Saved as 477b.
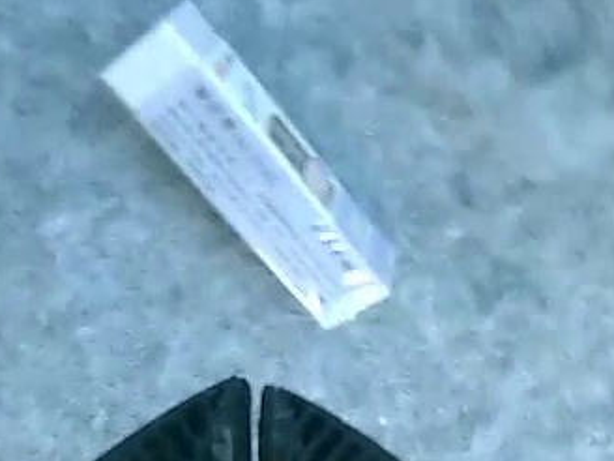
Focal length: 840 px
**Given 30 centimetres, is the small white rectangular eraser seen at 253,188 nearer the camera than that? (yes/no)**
Yes.

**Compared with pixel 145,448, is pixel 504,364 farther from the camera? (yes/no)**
Yes.

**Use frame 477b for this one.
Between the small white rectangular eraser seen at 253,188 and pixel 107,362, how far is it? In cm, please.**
approx 6.0 centimetres

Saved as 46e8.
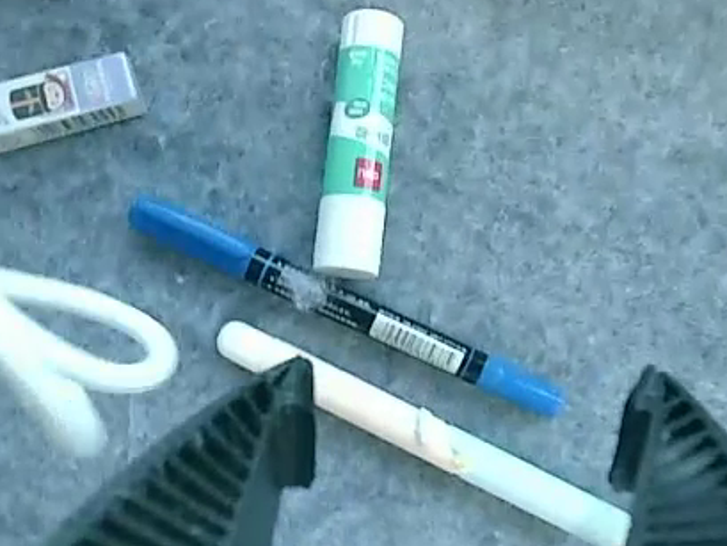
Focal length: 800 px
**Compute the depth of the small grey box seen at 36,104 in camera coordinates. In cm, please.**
Its depth is about 24.1 centimetres.

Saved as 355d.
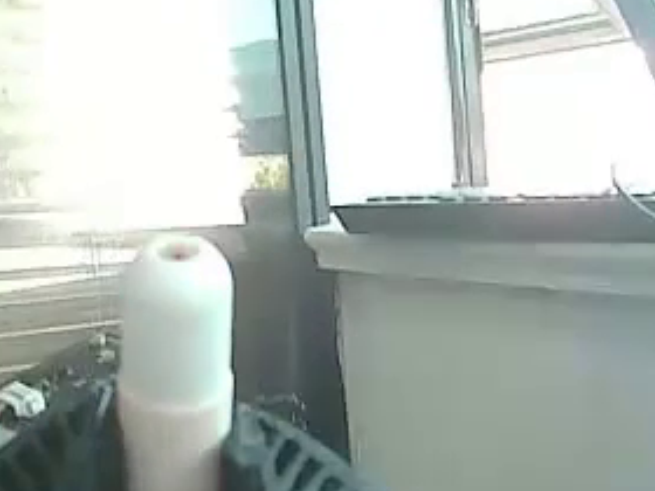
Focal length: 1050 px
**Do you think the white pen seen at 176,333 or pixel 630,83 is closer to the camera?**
The white pen seen at 176,333 is the nearer one.

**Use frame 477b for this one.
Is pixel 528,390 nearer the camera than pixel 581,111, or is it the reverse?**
Pixel 581,111 is closer to the camera.

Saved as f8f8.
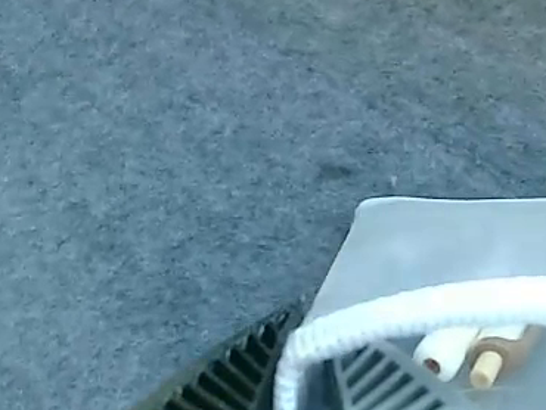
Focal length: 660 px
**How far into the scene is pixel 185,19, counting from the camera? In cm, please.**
The depth is 35.2 centimetres.

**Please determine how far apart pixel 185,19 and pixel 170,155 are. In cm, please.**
It comes to 8.0 centimetres.

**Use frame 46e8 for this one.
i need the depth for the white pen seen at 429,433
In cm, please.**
It's 22.9 centimetres away.

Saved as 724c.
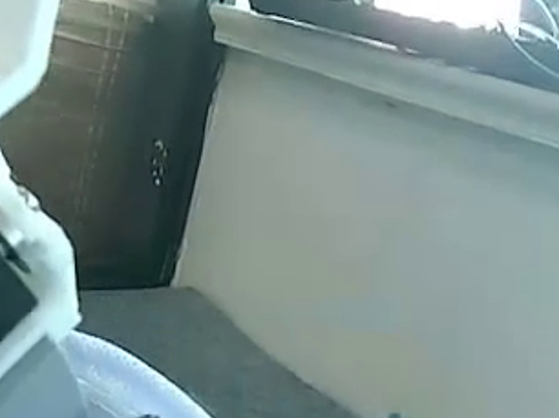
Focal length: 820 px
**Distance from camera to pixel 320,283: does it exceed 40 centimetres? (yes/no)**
Yes.

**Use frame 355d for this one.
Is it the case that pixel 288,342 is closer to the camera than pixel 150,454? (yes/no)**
No.

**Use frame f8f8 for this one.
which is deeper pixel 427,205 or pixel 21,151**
Pixel 21,151, by depth.

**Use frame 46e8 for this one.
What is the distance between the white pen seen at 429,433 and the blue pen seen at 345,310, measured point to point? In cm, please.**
Roughly 4.2 centimetres.

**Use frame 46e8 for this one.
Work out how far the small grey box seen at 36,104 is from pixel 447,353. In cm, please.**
About 14.4 centimetres apart.

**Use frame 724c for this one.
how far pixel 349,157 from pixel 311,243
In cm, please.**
They're about 7.8 centimetres apart.

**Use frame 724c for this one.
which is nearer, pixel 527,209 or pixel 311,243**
I'd say pixel 527,209.

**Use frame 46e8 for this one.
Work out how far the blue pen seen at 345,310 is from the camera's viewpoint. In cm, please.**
I'd estimate 23.7 centimetres.

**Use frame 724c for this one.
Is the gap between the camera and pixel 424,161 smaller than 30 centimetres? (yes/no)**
No.

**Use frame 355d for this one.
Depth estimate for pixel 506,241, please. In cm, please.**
62.4 centimetres or so.

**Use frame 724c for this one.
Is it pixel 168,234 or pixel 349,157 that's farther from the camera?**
Pixel 168,234 is further away.

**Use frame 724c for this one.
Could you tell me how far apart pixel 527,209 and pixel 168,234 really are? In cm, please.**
37.1 centimetres or so.

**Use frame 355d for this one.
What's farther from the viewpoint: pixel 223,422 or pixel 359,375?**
Pixel 359,375 is the farther one.

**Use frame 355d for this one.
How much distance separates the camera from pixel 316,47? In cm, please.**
80.8 centimetres.

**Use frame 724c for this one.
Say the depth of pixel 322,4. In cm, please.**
That's 60.9 centimetres.

